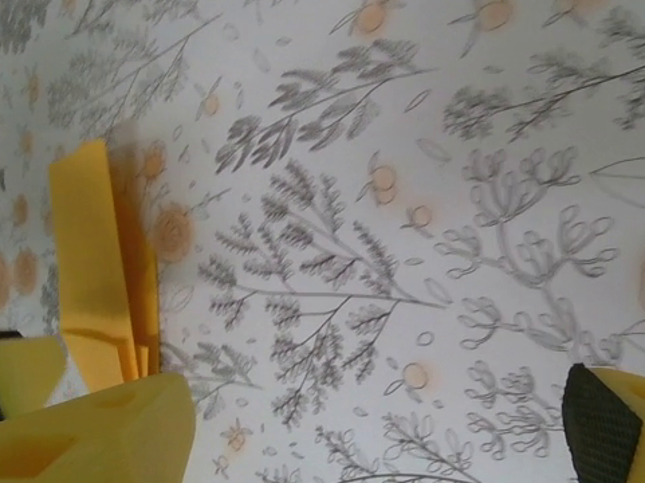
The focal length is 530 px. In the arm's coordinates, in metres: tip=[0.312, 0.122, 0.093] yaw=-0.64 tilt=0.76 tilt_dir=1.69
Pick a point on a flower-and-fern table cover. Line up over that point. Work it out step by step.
Flower-and-fern table cover: pixel (459, 128)
Spot straight below the gripper: (523, 327)
Gap right in the picture ≈ -0.018 m
Gap up in the picture ≈ 0.064 m
Picture right, in the arm's axes = (cos(yaw), sin(yaw)) = (cos(-0.64), sin(-0.64)) = (0.802, -0.597)
Picture up, in the arm's axes = (-sin(yaw), cos(yaw)) = (0.597, 0.802)
Move = gap right · picture right + gap up · picture up = -0.018 · (0.802, -0.597) + 0.064 · (0.597, 0.802) = (0.024, 0.062) m
New position = tip + move = (0.312, 0.122) + (0.024, 0.062) = (0.336, 0.184) m
Length of the move = √(0.024² + 0.062²) = 0.066 m
Lined up before the move (within 0.02 m)? 0.066 ≥ 0.02, so no
